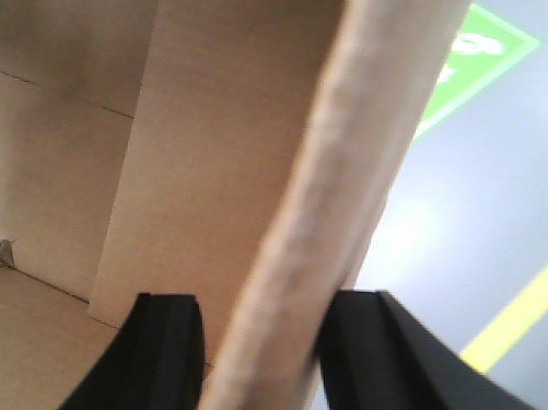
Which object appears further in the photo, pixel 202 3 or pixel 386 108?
pixel 202 3

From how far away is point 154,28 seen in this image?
30.0 centimetres

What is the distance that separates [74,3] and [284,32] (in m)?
0.135

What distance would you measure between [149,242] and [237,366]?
25.4 cm

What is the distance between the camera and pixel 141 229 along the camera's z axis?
0.322 metres

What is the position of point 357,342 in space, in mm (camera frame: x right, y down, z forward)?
(14, 23, 91)

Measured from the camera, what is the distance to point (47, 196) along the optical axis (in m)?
0.345

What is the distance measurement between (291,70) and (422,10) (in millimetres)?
203

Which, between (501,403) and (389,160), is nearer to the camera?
(501,403)

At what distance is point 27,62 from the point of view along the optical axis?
329mm

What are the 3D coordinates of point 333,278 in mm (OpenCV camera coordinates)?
(10, 12, 94)

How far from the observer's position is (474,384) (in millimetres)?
77

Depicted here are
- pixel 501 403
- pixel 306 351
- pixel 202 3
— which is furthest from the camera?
pixel 202 3

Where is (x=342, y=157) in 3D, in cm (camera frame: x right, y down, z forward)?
(0.9, -0.6, 7.1)

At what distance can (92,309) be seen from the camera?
34.3 cm

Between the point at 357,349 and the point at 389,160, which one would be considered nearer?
the point at 357,349

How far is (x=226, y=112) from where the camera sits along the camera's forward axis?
0.968 ft

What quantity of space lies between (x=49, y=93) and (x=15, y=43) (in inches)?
1.46

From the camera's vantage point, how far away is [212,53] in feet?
0.951

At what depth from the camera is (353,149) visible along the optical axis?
73 mm

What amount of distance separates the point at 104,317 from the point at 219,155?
13.1 cm

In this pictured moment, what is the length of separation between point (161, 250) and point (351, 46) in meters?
0.269

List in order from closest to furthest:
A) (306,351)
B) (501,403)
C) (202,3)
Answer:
(501,403) < (306,351) < (202,3)
